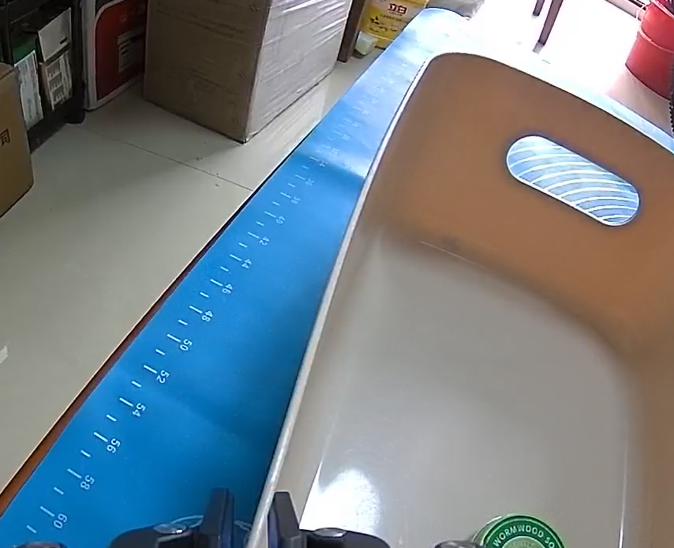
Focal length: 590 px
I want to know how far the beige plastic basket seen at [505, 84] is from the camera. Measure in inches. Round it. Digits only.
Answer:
11
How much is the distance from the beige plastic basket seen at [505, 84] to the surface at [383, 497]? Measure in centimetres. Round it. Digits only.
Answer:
21
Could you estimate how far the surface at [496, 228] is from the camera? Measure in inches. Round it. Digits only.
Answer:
13
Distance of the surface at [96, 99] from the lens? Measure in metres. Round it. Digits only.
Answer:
1.03
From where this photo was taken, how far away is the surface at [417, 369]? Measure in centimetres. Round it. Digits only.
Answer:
29
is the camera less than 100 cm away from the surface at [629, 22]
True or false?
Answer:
false
